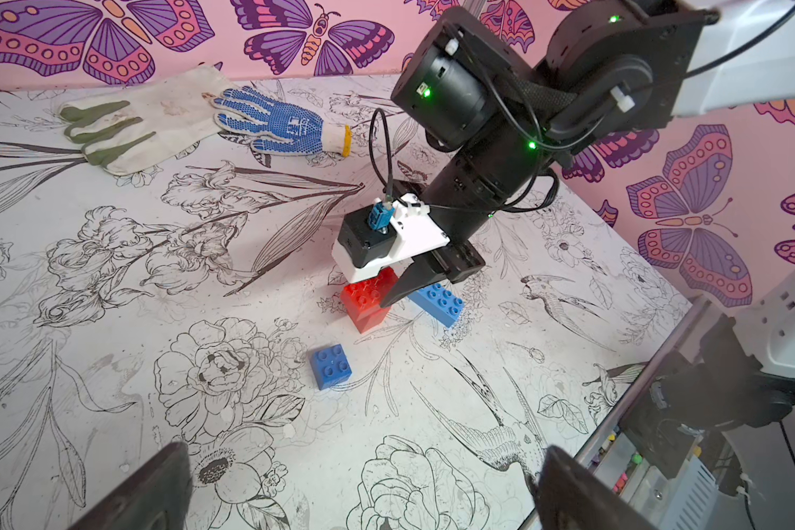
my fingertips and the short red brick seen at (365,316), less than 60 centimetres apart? yes
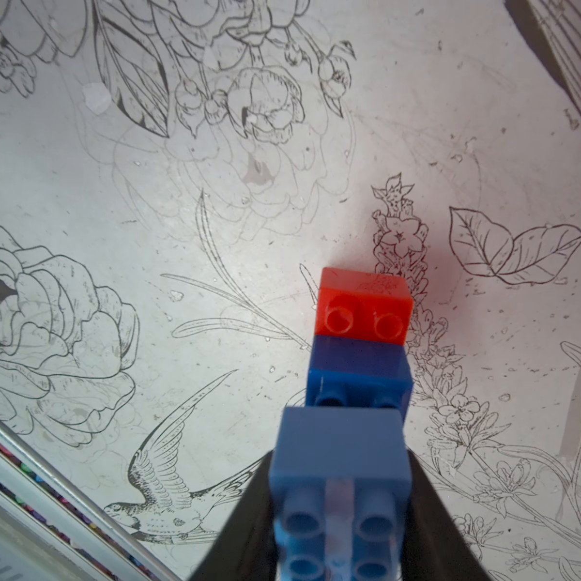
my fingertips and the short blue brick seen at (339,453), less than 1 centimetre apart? no
